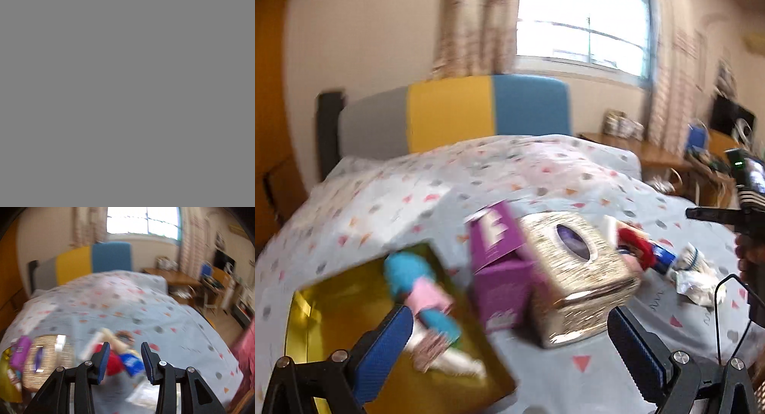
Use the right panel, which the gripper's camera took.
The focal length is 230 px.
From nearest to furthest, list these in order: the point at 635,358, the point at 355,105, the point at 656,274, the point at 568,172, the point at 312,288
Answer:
1. the point at 635,358
2. the point at 312,288
3. the point at 656,274
4. the point at 568,172
5. the point at 355,105

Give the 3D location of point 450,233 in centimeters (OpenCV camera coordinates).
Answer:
(-12.4, 5.4, 47.5)

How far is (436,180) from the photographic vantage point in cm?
67.9

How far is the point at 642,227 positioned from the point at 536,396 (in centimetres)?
46.5

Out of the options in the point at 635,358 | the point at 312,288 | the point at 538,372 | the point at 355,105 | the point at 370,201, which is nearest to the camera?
the point at 635,358

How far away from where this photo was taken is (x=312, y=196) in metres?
0.728

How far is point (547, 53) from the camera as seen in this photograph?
4.068 ft

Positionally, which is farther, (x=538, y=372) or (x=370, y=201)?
(x=370, y=201)

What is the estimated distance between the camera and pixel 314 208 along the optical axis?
633 millimetres

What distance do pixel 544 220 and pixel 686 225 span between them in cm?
48.8

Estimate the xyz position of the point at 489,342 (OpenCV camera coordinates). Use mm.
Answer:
(-21, 136, 207)

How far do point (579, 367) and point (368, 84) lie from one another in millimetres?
1459

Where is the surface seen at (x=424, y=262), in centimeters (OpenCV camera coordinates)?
(-14.0, 8.8, 35.4)

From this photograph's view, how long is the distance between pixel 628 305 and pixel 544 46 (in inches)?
58.52

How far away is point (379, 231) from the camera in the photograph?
1.497 feet

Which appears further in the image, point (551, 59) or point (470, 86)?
point (551, 59)

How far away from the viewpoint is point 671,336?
243 millimetres

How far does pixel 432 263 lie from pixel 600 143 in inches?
44.11

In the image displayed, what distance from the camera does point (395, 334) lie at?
81 millimetres

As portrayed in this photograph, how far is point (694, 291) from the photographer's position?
0.292 m

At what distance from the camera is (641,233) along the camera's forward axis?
0.420 m

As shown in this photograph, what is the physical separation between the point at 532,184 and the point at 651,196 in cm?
39.6

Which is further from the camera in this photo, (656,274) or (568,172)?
(568,172)
